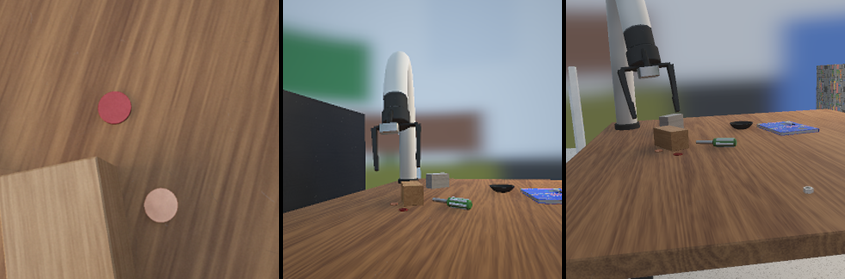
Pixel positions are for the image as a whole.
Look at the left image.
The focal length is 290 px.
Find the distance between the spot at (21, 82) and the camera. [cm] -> I'd estimate 20 centimeters.
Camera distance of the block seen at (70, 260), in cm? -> 13 centimeters.
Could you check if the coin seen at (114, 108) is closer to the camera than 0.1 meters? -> No
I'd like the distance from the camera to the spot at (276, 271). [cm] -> Roughly 16 centimeters from the viewpoint.
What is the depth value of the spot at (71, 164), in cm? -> The spot at (71, 164) sits about 13 centimeters away.
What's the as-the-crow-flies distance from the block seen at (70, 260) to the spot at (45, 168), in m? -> That's roughly 0.04 meters.
